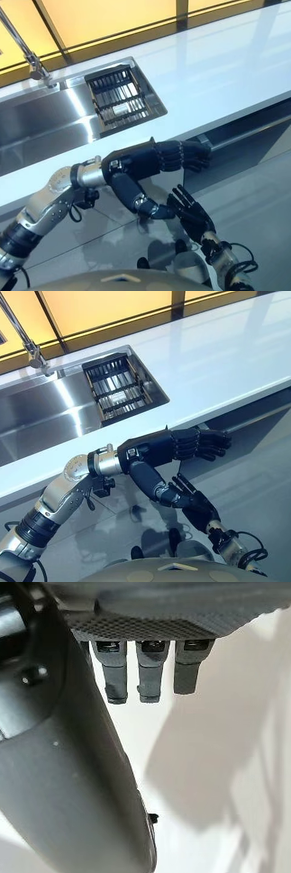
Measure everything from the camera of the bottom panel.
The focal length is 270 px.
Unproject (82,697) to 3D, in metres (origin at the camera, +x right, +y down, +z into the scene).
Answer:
(-0.014, -0.007, 0.061)

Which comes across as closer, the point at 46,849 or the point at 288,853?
the point at 46,849

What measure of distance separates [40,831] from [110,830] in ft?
0.062

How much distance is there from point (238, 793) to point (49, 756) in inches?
14.13

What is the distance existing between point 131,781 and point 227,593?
0.178 feet

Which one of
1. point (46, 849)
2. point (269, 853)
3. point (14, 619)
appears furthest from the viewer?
point (269, 853)

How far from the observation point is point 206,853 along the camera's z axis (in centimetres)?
31.6

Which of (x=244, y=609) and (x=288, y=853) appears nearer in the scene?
(x=244, y=609)

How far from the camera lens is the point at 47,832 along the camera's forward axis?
0.068 meters

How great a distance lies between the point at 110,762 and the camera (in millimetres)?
70

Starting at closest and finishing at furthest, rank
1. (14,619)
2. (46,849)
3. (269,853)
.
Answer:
(14,619) → (46,849) → (269,853)

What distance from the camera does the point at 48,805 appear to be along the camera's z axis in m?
0.063

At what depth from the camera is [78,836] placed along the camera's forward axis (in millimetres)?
71

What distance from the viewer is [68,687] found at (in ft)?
0.189

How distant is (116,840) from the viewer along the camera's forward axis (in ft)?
0.256

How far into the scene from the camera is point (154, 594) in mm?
55

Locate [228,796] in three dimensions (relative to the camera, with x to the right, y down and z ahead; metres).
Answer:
(0.110, 0.093, 0.365)

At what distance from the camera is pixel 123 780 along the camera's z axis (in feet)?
0.251

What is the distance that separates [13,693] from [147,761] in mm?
298

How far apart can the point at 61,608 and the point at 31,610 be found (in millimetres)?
12

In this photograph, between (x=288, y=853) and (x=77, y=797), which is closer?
(x=77, y=797)

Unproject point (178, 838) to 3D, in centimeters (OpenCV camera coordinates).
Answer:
(3.8, 12.9, 31.1)
